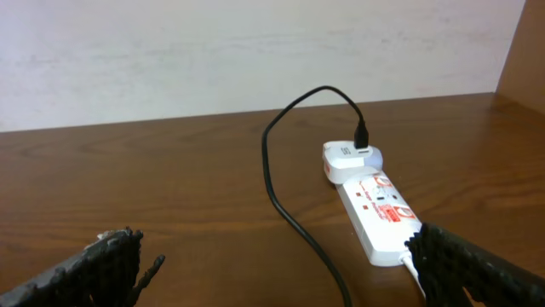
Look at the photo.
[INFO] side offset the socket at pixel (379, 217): 117 mm right
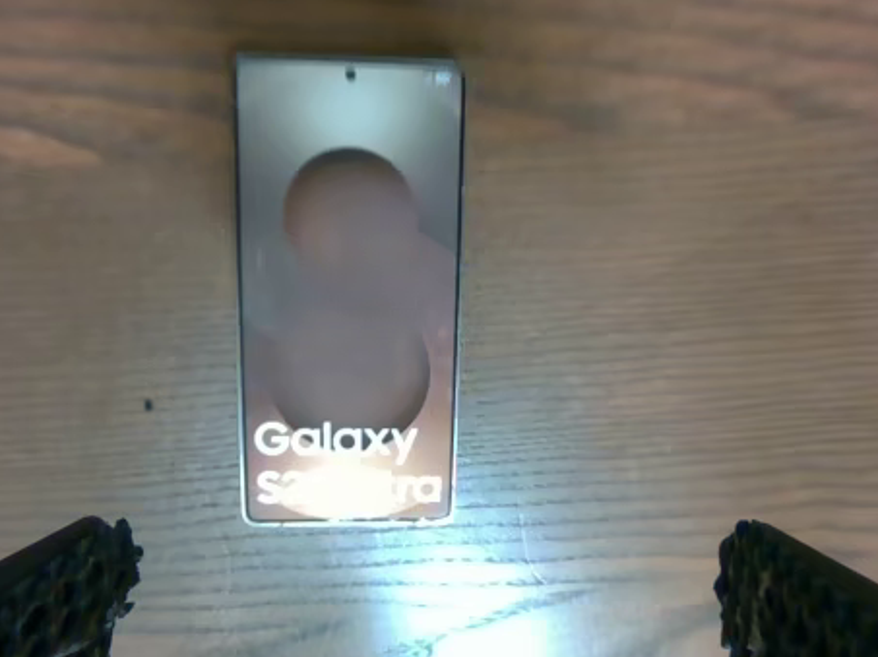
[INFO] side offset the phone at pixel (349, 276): 27 mm left
